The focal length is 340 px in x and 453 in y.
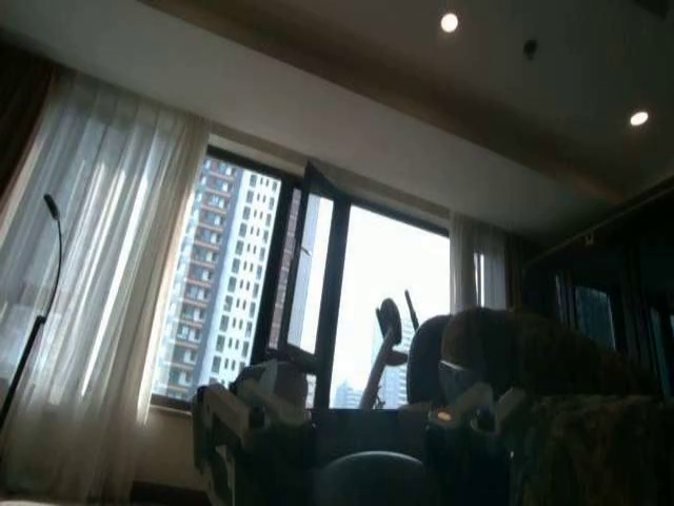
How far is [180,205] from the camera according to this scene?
110.47 inches

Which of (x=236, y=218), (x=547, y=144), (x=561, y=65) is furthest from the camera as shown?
(x=236, y=218)

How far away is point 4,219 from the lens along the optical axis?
8.012ft

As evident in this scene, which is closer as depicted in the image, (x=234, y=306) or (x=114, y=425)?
(x=114, y=425)

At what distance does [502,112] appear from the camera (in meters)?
2.550

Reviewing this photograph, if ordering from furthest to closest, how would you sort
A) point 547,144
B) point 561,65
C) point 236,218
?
point 236,218 → point 547,144 → point 561,65

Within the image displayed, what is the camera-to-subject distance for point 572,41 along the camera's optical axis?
204.1 cm

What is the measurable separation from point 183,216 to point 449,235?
2.546m

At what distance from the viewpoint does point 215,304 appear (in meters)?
2.898

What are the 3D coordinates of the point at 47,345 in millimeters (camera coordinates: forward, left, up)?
(2337, 2013, -453)

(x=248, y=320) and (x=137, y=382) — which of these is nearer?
(x=137, y=382)

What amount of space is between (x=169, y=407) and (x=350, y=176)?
2.098 metres

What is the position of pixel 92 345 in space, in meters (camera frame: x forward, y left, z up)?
(2.400, 1.755, -0.465)

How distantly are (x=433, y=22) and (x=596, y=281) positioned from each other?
6.979 feet

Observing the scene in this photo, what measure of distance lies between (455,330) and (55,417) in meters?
2.584

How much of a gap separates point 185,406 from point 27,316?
1.160 m

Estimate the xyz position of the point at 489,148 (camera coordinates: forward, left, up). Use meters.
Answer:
(2.576, -1.122, 0.619)

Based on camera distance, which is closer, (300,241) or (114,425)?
(114,425)

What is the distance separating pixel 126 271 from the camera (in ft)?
8.471

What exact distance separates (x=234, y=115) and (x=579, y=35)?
96.51 inches

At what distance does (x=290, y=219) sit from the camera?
3295 millimetres

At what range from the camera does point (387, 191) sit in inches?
132.32

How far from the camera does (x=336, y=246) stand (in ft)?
10.979
